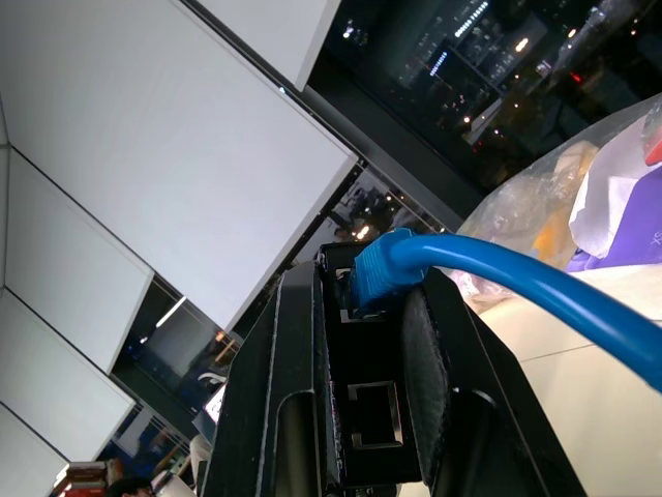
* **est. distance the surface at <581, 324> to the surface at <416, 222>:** 1109 mm
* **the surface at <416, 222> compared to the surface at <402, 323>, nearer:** the surface at <402, 323>
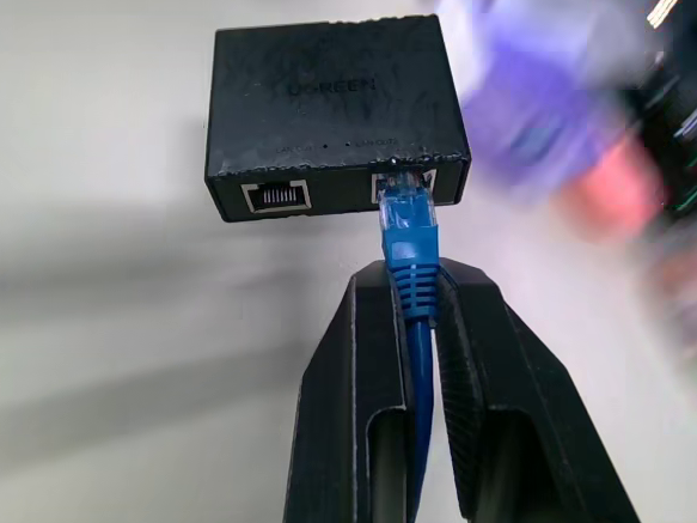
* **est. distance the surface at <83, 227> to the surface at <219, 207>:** 54 mm
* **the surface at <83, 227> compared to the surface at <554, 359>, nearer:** the surface at <554, 359>
